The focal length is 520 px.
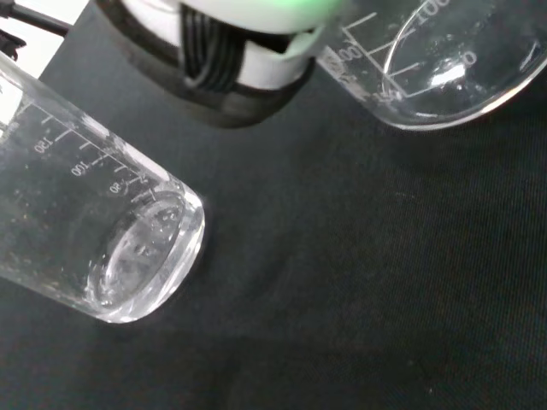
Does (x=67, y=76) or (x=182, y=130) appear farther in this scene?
(x=67, y=76)

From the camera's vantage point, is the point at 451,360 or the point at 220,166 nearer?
the point at 451,360

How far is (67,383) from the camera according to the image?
0.21m

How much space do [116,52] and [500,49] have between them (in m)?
0.36

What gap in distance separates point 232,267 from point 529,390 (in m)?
0.10

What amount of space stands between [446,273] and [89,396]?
0.455 ft

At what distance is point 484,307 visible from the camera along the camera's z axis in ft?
0.39

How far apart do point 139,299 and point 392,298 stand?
0.327 feet

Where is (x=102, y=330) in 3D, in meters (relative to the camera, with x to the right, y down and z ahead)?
(-0.070, 0.050, 0.212)

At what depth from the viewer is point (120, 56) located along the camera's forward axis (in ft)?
1.36

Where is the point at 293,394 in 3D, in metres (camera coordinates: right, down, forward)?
(0.005, 0.050, 0.138)

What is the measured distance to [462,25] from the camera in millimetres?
130

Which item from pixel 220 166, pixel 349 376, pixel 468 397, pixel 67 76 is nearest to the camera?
pixel 468 397

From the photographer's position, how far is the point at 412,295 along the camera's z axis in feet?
0.43

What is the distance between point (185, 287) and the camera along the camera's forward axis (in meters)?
0.19

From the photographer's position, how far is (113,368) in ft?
0.64

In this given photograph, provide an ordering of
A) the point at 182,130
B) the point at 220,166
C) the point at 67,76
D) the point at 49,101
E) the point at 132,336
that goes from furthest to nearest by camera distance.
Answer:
the point at 67,76 > the point at 182,130 > the point at 220,166 > the point at 132,336 > the point at 49,101

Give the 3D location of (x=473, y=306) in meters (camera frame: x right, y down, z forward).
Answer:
(0.045, 0.023, 0.120)

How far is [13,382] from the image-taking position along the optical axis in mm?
235

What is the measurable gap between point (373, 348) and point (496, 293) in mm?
32

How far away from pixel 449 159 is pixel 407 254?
0.03 m

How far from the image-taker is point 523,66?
0.14 meters
